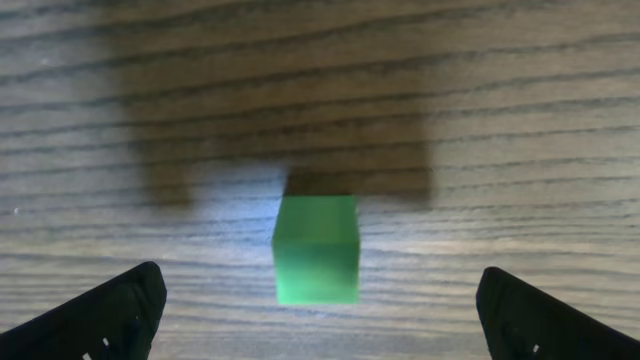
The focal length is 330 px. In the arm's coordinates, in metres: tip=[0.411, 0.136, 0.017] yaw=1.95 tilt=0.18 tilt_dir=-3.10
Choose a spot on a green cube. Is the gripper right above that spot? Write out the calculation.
Green cube: at (317, 250)
Where the gripper would land: (321, 273)
Gap right in the image ≈ -0.001 m
Gap up in the image ≈ 0.008 m
Image right, in the arm's axes = (cos(yaw), sin(yaw)) = (cos(1.95), sin(1.95)) = (-0.370, 0.929)
Image up, in the arm's axes = (-sin(yaw), cos(yaw)) = (-0.929, -0.370)
Move = gap right × image right + gap up × image up = -0.001 × (-0.370, 0.929) + 0.008 × (-0.929, -0.370) = (-0.007, -0.004) m
Target = tip + move = (0.411, 0.136) + (-0.007, -0.004) = (0.404, 0.132) m
Length of the move = √((-0.007)² + (-0.004)²) = 0.008 m
Lined up (within 0.02 m)? 0.008 < 0.02, so yes
